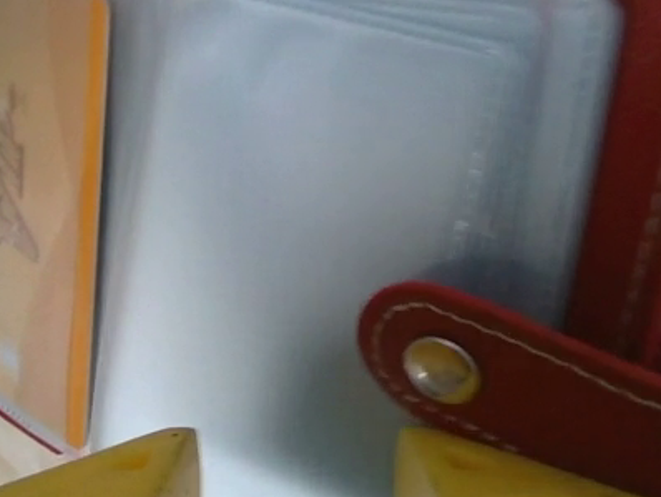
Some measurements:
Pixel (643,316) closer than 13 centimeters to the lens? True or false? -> True
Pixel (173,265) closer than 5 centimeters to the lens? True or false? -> False
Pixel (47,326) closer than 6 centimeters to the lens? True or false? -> False
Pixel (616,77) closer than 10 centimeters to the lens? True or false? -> True
